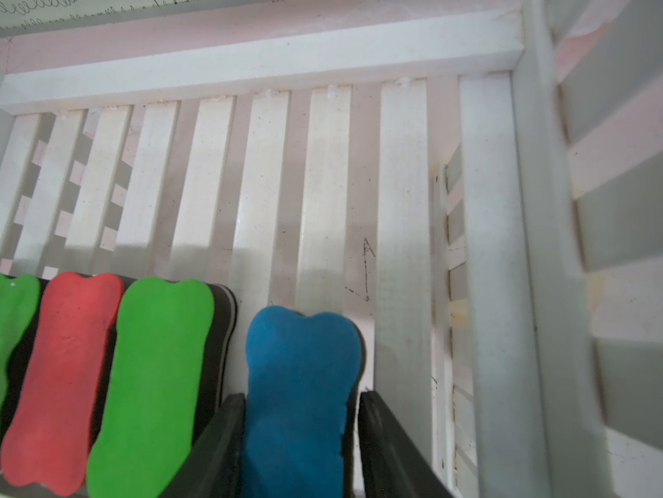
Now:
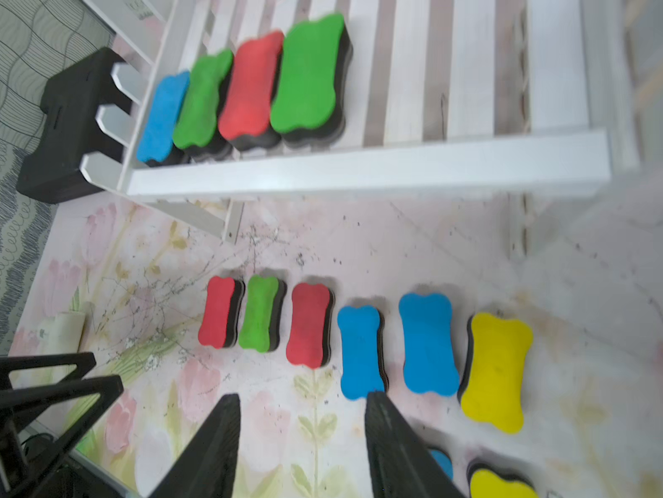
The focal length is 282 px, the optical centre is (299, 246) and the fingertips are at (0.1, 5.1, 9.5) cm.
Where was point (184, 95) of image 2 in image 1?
out of view
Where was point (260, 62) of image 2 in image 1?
[80, 337]
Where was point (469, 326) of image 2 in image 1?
out of view
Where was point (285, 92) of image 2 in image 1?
[113, 429]
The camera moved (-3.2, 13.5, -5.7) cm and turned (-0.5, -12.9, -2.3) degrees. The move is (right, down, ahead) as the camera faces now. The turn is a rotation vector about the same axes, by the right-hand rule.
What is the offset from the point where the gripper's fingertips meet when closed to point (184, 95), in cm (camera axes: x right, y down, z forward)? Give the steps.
Same point in image 1: out of view, so can't triangulate
Depth by eye ≈ 20.8 cm
Right of the camera ≈ -8.5 cm
Down from the camera ≈ -10.4 cm
Offset = (right, down, depth) − fingertips = (-8.5, -10.4, 20.8) − (0.1, 5.1, 9.5) = (-8.6, -15.5, 11.3) cm
Between the fingers? no
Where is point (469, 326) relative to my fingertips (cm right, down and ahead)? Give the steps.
Same point in image 1: out of view, so can't triangulate
Depth by eye ≈ 21.3 cm
Right of the camera ≈ 12.9 cm
Down from the camera ≈ 5.6 cm
Offset = (right, down, depth) − fingertips = (12.9, 5.6, 21.3) − (0.1, 5.1, 9.5) = (12.8, 0.5, 11.8) cm
Between the fingers? no
